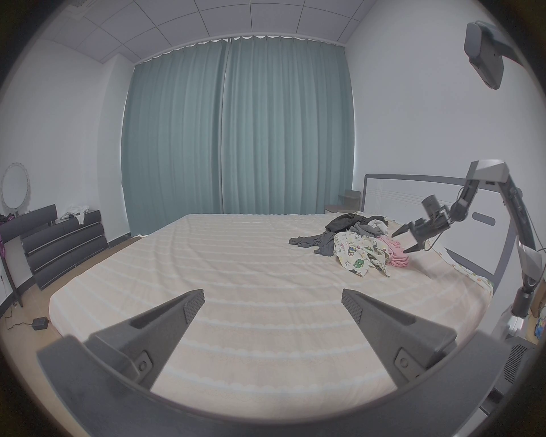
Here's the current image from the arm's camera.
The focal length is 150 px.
<question>Is the spot at x=358, y=286 more than 32cm from where the picture was taken? Yes or no?</question>
<answer>Yes.</answer>
<question>Of the spot at x=272, y=318 and the spot at x=220, y=237, which one is farther from the camera?</question>
<answer>spot at x=220, y=237</answer>
<question>is the camera less than 10cm away from the spot at x=287, y=345
Yes or no?</question>
<answer>No.</answer>
<question>how far away is the spot at x=323, y=188 from the camera in this shot
In centimeters, please.</question>
<answer>181.7</answer>
<question>Please determine how far apart the spot at x=311, y=189 and the spot at x=272, y=318 are. In centimeters, please.</question>
<answer>163.3</answer>
<question>From where this photo was taken, how far away is the spot at x=311, y=189? In centimeters, please.</question>
<answer>177.2</answer>
<question>What is the depth value of the spot at x=233, y=202? In centimeters, please.</question>
<answer>175.9</answer>
